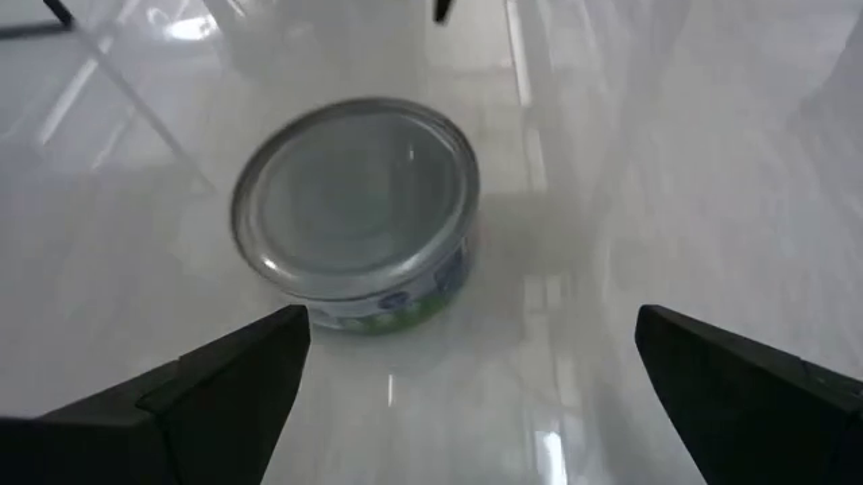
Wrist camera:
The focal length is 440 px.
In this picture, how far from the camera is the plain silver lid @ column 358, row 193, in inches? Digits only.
5.7
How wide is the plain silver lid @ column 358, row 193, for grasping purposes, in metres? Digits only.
0.080
